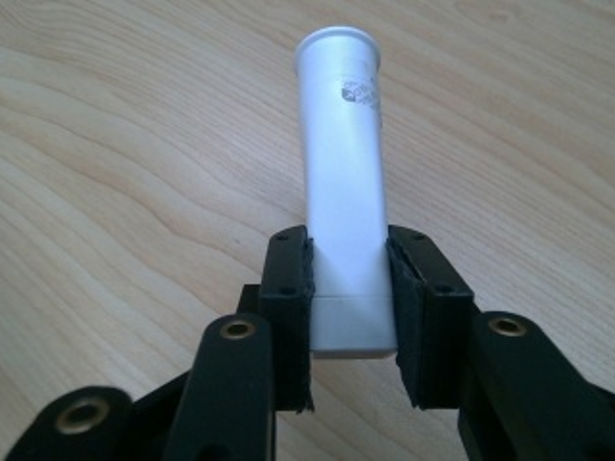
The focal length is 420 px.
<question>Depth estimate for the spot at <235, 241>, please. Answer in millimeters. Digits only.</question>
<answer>156</answer>
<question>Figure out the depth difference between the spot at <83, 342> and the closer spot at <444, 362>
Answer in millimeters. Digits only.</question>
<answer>67</answer>
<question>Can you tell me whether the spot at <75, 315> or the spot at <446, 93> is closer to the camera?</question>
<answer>spot at <75, 315></answer>
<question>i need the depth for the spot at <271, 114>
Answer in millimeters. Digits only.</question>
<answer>184</answer>
